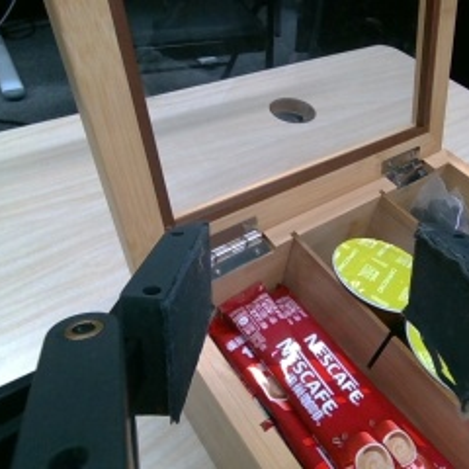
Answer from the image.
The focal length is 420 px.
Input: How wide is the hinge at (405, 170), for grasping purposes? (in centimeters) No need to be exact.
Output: approx. 2 centimeters
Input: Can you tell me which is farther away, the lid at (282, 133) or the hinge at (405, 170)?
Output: the hinge
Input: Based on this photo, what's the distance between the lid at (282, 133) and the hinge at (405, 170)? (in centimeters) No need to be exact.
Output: approx. 10 centimeters
